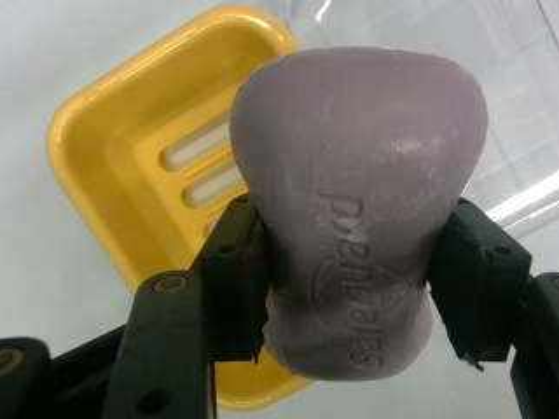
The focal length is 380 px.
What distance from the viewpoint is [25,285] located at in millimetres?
184

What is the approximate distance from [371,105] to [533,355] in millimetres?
53

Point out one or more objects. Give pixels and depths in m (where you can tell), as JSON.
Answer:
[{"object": "clear plastic lid", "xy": [545, 105]}, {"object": "yellow soap dish", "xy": [135, 149], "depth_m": 0.156}, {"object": "pale purple soap bar", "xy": [358, 217], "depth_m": 0.071}]

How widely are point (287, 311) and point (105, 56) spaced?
136 millimetres

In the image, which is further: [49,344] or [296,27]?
[49,344]

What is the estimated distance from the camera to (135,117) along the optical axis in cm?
14.8

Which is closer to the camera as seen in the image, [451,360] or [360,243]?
[360,243]

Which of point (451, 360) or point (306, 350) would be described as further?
point (451, 360)

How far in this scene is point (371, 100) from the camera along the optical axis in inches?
2.64

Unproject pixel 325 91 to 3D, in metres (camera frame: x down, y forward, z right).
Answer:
(-0.022, 0.069, 0.009)

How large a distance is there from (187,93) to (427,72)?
3.98 inches

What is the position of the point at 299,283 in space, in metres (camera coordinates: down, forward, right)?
(0.016, 0.082, 0.005)

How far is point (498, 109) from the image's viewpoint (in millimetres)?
149

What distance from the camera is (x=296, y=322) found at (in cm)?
8.7

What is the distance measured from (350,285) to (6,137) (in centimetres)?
16.9

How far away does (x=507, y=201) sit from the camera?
6.10 inches

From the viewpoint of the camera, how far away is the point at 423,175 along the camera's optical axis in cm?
6.7

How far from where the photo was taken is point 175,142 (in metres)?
0.15
